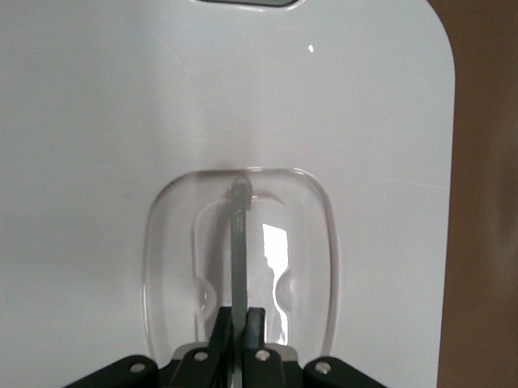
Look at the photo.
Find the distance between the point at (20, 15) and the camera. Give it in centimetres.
Around 15.1 cm.
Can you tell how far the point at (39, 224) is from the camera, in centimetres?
The point at (39, 224) sits about 16.5 cm away.
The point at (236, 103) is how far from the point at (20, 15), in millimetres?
Roughly 95 mm.
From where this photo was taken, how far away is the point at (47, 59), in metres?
Around 0.156 m.
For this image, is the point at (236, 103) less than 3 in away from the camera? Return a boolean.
false
